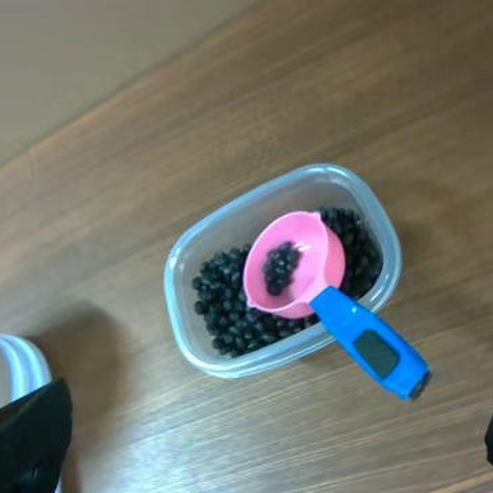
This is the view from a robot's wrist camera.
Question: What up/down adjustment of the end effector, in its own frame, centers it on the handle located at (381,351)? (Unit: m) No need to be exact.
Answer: down by 0.07 metres

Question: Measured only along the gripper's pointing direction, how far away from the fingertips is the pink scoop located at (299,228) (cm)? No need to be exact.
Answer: approximately 23 centimetres

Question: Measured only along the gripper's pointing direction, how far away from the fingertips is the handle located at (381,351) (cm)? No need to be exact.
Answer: approximately 11 centimetres

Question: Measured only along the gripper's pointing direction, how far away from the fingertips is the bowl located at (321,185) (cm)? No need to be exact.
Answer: approximately 23 centimetres

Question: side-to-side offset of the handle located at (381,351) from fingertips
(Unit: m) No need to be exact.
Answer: right by 0.05 metres

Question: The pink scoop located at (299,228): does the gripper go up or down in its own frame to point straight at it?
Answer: down

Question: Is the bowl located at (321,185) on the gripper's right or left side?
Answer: right

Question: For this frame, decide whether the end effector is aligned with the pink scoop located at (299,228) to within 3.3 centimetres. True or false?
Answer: false

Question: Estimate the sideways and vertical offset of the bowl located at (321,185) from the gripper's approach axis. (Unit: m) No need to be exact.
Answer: right by 0.02 metres, then down by 0.02 metres

